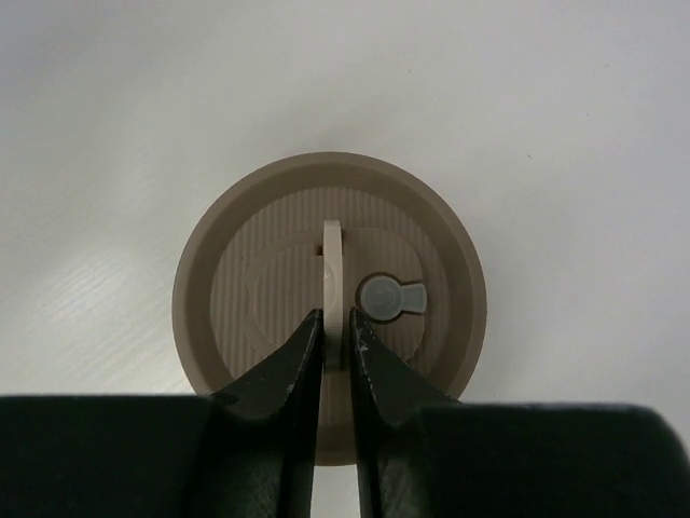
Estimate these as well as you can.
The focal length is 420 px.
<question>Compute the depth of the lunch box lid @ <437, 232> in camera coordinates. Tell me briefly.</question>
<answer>About 16.1 centimetres from the camera.</answer>
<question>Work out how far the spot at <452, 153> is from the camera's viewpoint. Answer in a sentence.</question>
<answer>It's 23.1 centimetres away.</answer>
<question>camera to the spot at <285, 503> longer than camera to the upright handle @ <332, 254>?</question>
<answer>No</answer>
